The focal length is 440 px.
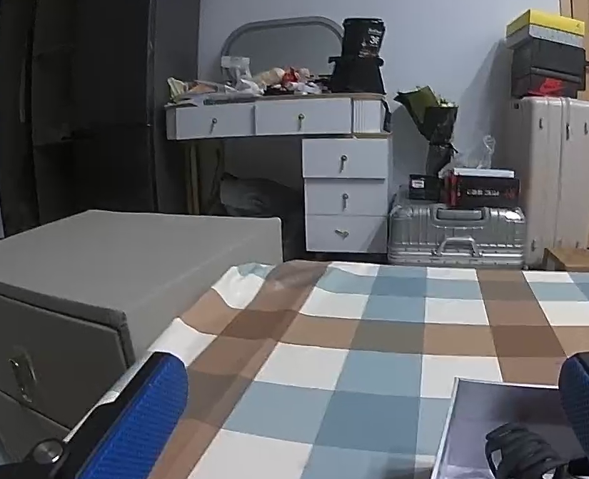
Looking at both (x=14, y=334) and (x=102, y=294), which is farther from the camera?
(x=14, y=334)

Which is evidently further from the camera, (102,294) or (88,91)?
(88,91)

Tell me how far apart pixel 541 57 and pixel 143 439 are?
1814 mm

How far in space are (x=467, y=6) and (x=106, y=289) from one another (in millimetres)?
2034

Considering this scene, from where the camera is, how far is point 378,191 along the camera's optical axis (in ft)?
5.470

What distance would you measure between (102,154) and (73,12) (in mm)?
795

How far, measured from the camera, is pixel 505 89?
1818mm

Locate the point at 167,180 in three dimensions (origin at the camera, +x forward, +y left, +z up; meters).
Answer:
(1.948, 0.588, 0.263)

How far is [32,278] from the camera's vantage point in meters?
0.431

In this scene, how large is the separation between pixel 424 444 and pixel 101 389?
29.9 cm

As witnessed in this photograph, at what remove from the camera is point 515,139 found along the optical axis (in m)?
1.632

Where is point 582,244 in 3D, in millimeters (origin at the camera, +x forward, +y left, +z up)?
(1445, -1111, -22)

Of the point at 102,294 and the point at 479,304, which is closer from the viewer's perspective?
the point at 102,294

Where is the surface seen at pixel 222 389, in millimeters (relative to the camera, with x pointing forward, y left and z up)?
(315, 57, -111)

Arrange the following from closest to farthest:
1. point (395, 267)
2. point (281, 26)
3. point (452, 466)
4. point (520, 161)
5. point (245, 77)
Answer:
1. point (452, 466)
2. point (395, 267)
3. point (520, 161)
4. point (245, 77)
5. point (281, 26)

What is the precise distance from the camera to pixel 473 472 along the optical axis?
0.679 ft

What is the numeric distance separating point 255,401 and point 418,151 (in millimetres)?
1831

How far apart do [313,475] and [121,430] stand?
180mm

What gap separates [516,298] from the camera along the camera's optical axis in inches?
17.15

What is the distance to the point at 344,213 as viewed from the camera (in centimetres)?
172.7

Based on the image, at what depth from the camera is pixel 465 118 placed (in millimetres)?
1908

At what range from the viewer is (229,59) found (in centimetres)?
179.3

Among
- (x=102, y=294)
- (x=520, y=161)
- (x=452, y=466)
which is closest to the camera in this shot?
(x=452, y=466)
